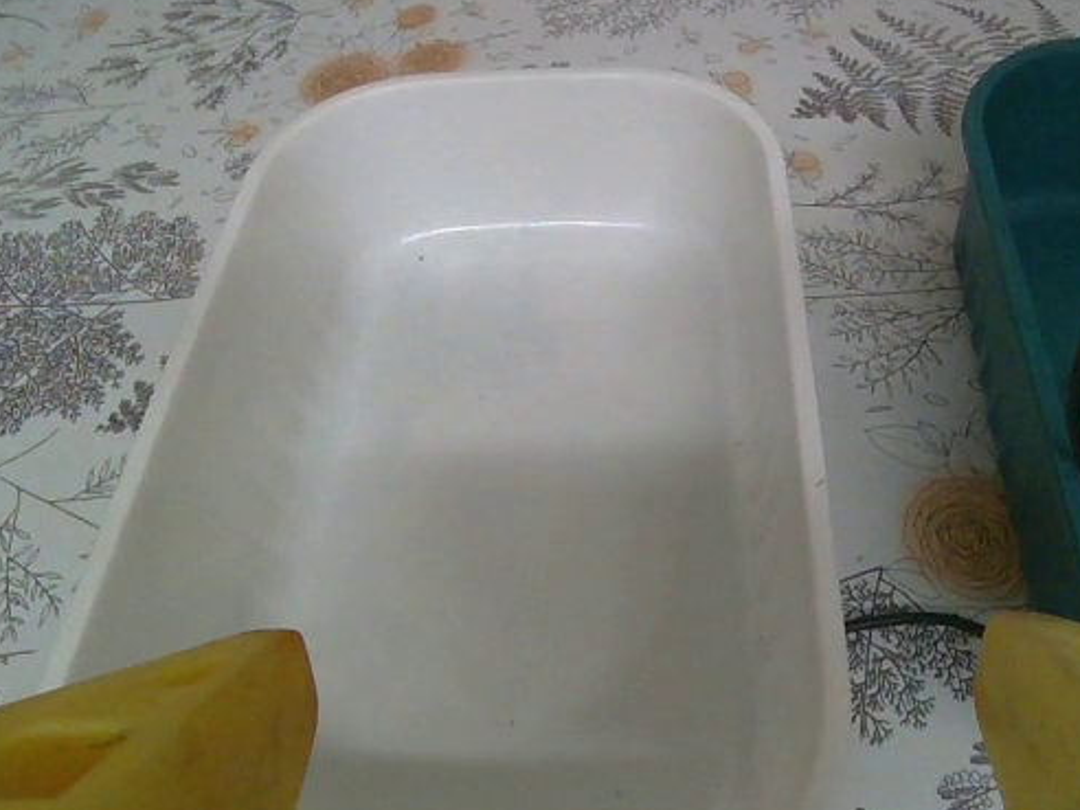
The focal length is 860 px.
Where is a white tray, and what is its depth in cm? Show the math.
Location: (804, 398)
Endpoints: (126, 474), (824, 474)
Apparent size = 824 - 126 = 698 px
Actual size ≈ 16.1 cm
Distance from the camera = focal length · actual size / apparent size = 860 · 16.1 / 698 = 19.8 cm
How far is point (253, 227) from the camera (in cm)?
25.1
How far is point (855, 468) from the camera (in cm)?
26.2
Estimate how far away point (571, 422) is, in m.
0.275
